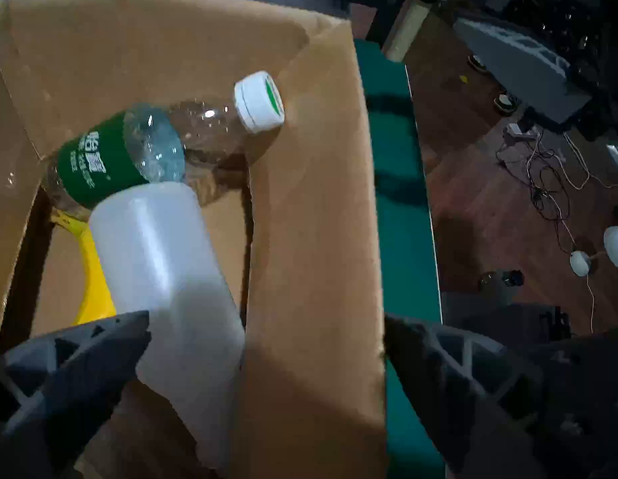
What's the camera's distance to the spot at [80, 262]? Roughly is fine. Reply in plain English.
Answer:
The camera is separated from the spot at [80, 262] by 0.2 m.
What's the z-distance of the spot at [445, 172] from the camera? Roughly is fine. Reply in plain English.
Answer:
The camera is separated from the spot at [445, 172] by 1.4 m.
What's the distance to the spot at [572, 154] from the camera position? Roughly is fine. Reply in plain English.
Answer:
The spot at [572, 154] sits 1.8 m from the camera.
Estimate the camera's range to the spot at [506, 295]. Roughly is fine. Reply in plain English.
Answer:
The distance between the lens and the spot at [506, 295] is 1.1 m.
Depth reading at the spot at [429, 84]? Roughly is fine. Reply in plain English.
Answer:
Looking through the camera, the spot at [429, 84] is about 1.7 m away.
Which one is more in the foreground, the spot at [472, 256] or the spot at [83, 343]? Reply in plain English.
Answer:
For the spot at [472, 256] versus the spot at [83, 343], closer to the camera is the spot at [83, 343].
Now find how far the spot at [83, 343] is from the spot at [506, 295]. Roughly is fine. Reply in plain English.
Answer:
The actual distance between the spot at [506, 295] and the spot at [83, 343] is close to 1.3 m.
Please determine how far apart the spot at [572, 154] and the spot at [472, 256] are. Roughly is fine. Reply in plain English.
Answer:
The spot at [572, 154] and the spot at [472, 256] sit about 1.2 m from each other.
